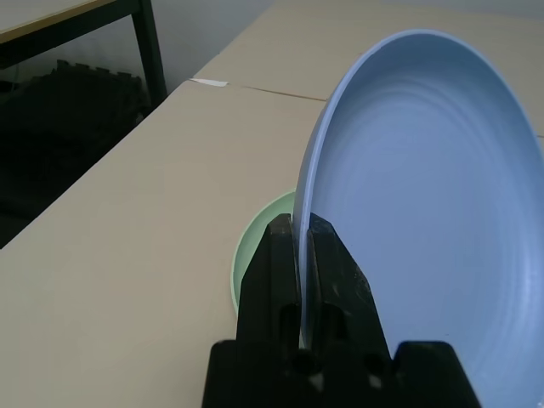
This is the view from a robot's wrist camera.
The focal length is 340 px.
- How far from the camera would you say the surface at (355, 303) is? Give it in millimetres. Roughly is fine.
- 78 mm
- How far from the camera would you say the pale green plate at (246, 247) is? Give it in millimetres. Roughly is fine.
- 256 mm
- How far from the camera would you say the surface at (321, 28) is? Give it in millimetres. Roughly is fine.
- 703 mm
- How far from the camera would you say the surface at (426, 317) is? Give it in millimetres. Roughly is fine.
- 165 mm
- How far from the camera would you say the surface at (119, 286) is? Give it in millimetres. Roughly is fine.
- 251 mm
